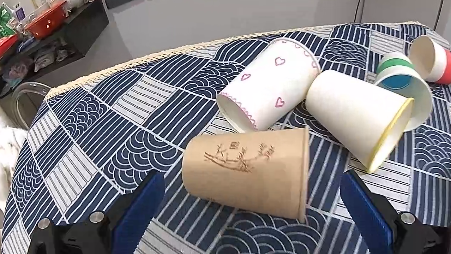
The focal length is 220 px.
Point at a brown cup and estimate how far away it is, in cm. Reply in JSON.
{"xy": [248, 170], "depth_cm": 12.8}
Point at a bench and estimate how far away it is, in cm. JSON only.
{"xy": [86, 149], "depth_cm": 21.0}
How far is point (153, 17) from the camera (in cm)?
79.8
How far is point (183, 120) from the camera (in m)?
0.237
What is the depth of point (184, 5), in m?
0.798
